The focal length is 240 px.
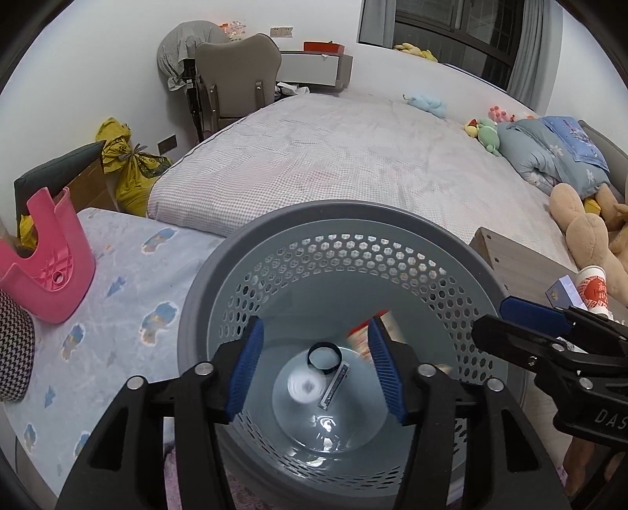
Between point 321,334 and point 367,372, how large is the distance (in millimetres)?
104

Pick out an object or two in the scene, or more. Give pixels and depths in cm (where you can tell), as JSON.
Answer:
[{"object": "bed", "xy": [334, 157], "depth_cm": 54.2}, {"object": "black ring", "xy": [324, 358]}]

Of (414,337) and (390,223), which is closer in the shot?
(390,223)

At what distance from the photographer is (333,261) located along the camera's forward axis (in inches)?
10.78

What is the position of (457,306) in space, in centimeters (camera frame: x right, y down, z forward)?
(14.9, 4.1, 22.0)

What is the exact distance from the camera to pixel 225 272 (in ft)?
0.565

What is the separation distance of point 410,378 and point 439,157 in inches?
31.70

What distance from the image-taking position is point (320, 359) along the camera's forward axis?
37.0 centimetres

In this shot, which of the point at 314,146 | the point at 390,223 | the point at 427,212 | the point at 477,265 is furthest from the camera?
the point at 314,146

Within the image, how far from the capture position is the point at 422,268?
0.247 metres

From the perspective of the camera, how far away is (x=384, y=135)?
0.704 metres

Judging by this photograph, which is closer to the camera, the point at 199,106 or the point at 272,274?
the point at 272,274

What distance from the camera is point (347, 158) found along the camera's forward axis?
0.544 metres

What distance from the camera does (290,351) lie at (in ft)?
1.155

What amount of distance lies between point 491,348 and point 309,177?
45.2cm

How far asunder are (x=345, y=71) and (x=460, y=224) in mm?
1221

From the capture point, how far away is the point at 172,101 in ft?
3.404

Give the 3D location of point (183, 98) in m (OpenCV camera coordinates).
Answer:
(-0.855, -1.097, 1.104)
